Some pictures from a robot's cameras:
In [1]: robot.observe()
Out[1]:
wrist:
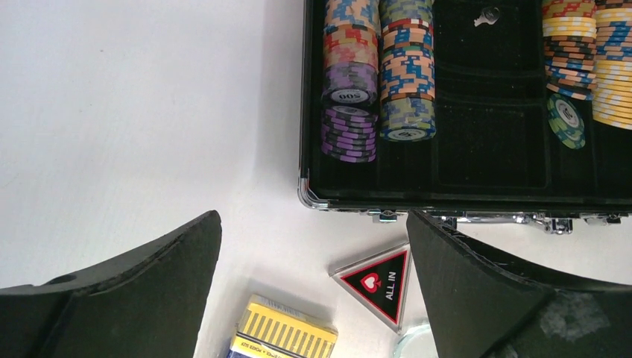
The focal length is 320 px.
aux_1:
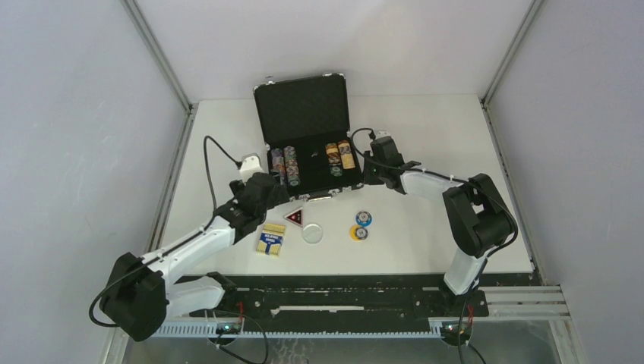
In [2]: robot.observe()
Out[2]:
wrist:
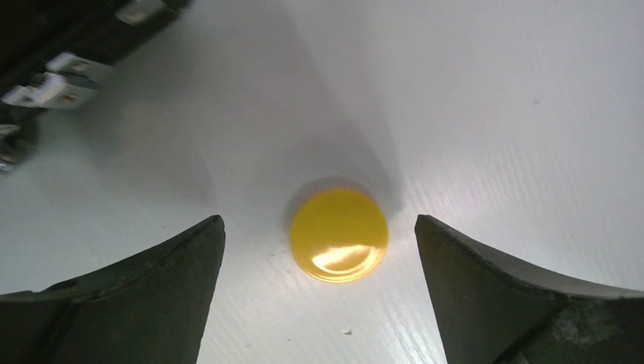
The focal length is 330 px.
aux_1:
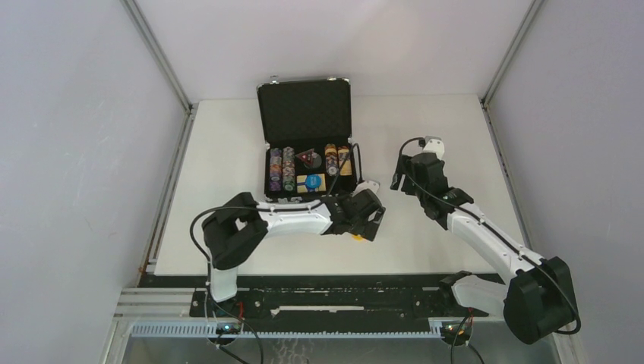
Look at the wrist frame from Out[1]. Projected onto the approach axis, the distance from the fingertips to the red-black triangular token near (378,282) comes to 1.4 centimeters.
